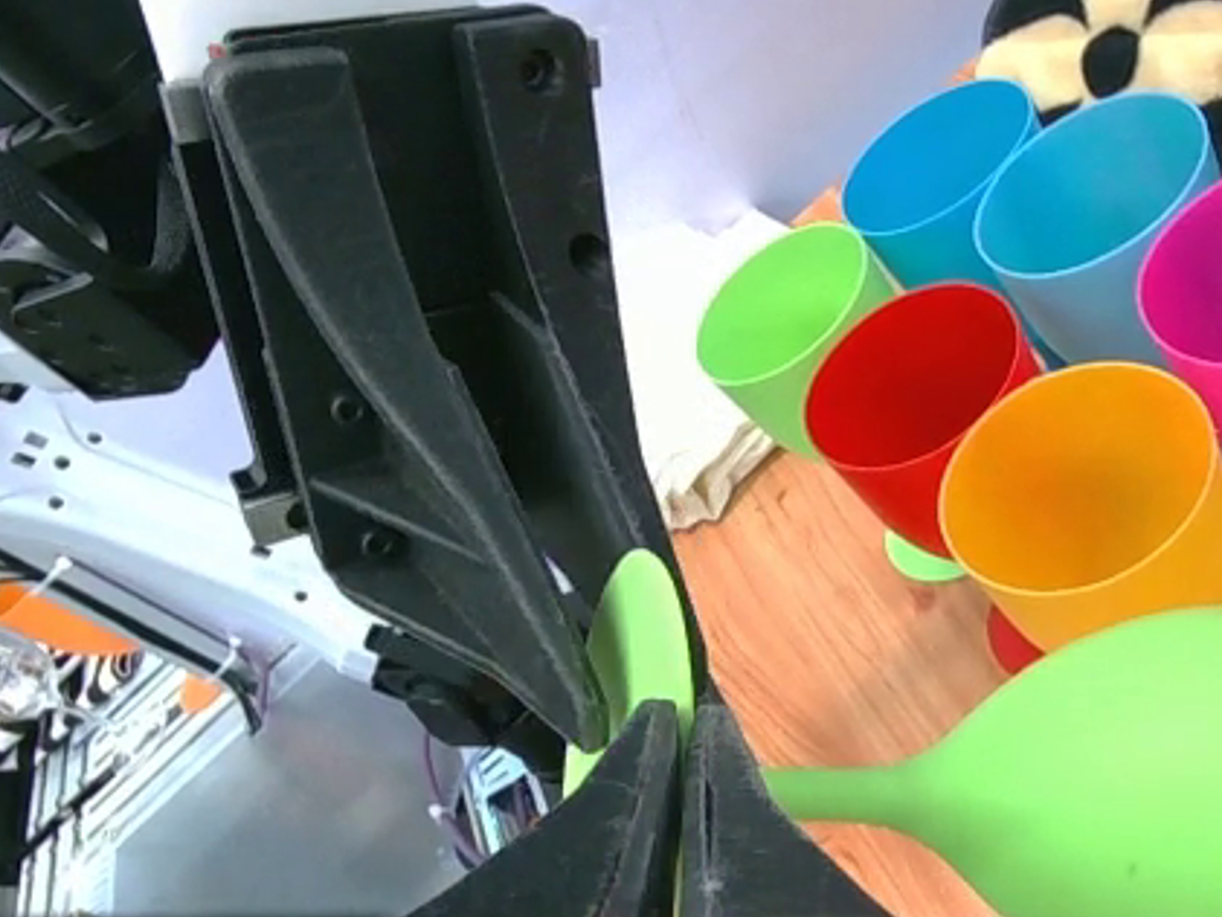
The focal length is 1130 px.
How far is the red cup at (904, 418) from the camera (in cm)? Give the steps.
Physical span ≈ 8.8 cm
Edge pixels: (863, 501), (971, 286)
Span in pixels = √((971 − 863)² + (501 − 286)²) = 241 px
Distance from the camera = focal length × physical span / span in pixels = 1130 × 8.8 / 241 = 41.3 cm
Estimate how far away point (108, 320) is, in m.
0.30
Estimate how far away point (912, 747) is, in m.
0.51
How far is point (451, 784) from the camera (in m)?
0.68
